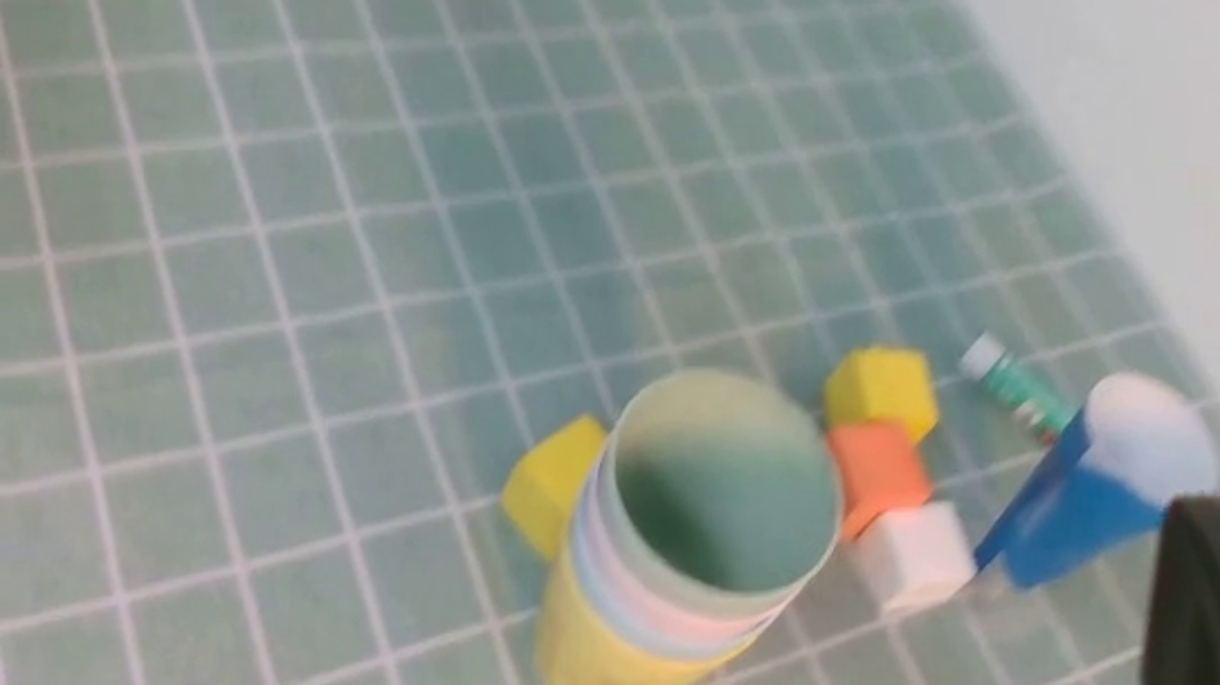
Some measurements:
Question: I'd like to know the width of the blue cup at <1135, 450>.
Answer: Around 4.7 centimeters.

Question: closer to camera: the yellow cup at <607, 679> or the orange cube at <881, 470>?
Answer: The yellow cup.

Question: Say the depth of the blue cup at <1135, 450>.
Answer: Around 52.1 centimeters.

